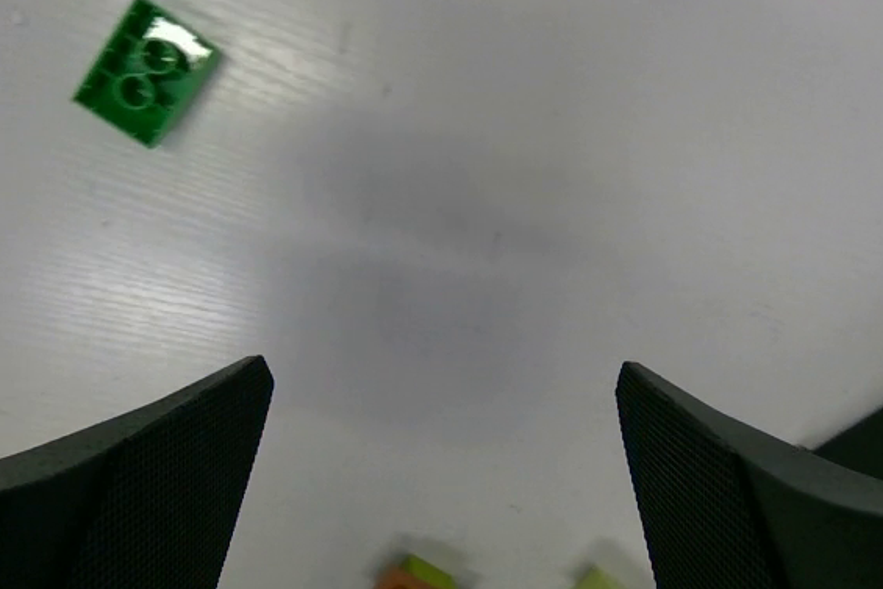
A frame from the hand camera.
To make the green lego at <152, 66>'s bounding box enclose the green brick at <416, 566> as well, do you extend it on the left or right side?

Right.

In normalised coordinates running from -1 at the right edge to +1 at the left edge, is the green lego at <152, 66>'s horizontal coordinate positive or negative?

Positive.

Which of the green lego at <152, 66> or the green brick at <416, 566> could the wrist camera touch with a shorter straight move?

The green lego.

